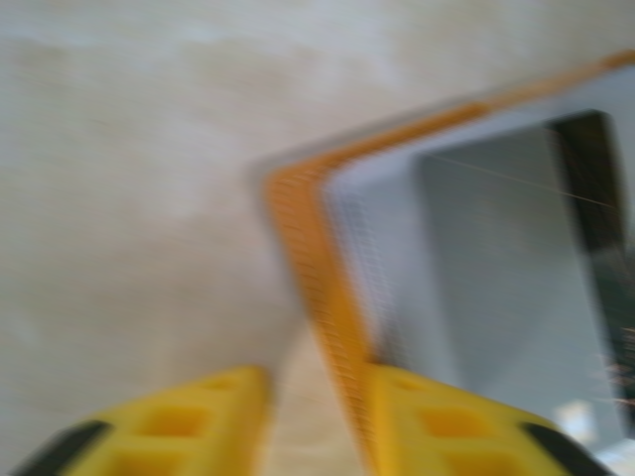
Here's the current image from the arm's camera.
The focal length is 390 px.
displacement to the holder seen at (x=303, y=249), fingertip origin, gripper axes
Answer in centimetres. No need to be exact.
Left by 0 cm, up by 3 cm, forward by 1 cm.

